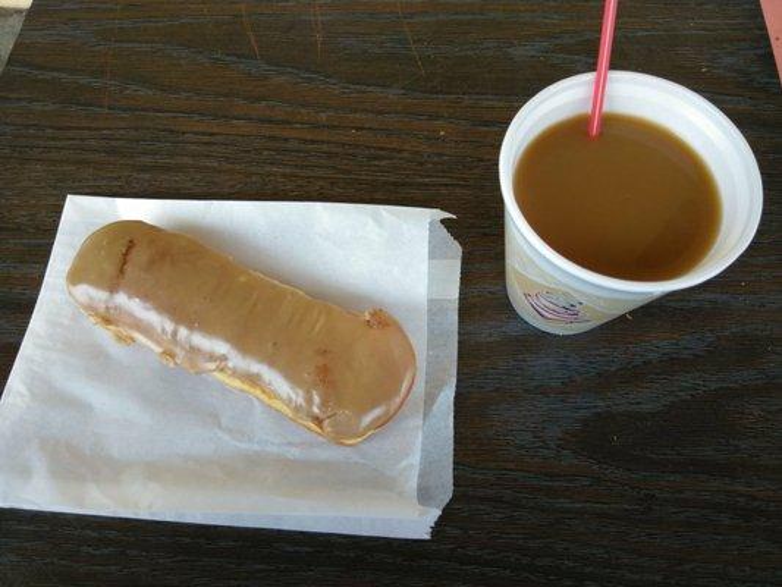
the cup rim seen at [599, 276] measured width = 8.9 centimeters
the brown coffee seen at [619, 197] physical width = 7.9 centimeters
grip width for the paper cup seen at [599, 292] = 9.1 centimeters
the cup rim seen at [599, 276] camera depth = 29.3 centimeters
